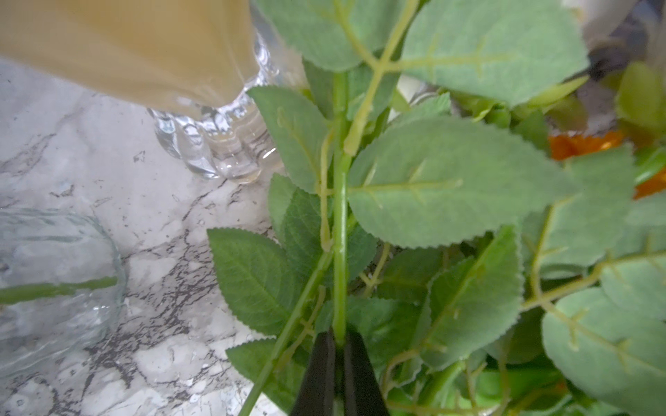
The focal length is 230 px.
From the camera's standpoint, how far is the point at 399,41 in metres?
0.058

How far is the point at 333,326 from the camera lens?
0.080m

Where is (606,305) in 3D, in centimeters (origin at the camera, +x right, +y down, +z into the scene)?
(8.7, 2.8, 7.4)

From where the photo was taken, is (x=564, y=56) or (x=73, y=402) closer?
(x=564, y=56)

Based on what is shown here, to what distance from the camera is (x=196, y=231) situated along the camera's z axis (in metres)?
0.132

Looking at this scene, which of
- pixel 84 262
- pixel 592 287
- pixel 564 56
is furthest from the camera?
pixel 84 262

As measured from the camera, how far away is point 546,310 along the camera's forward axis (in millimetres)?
78

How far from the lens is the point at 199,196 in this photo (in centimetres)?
13.3

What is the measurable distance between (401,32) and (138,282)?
167 mm

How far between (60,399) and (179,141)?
15.2cm

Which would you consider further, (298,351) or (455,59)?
(298,351)

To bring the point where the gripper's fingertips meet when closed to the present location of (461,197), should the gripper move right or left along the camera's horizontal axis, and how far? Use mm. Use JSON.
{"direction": "right", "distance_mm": 33}

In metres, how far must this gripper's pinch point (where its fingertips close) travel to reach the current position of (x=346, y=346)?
0.020

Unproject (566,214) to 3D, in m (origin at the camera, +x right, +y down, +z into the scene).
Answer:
(0.074, 0.001, 0.075)

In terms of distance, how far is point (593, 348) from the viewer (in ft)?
0.250

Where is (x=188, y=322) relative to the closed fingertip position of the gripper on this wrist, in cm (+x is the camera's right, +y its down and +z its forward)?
(-8.3, 0.7, 3.5)

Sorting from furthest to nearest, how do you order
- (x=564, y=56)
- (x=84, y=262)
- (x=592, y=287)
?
(x=84, y=262)
(x=592, y=287)
(x=564, y=56)

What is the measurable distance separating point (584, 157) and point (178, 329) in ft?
0.622

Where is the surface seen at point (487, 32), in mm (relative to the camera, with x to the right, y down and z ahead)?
(34, -38, 52)

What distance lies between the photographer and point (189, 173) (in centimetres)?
13.4

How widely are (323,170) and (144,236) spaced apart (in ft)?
0.403

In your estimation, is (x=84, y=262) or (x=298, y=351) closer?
(x=298, y=351)

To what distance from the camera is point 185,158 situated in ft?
0.386

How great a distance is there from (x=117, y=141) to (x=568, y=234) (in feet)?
0.711

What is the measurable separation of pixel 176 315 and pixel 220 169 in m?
0.081

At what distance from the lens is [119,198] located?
0.134m

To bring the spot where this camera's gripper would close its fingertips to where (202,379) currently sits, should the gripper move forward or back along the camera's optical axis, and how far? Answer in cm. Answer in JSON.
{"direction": "forward", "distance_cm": 3.3}
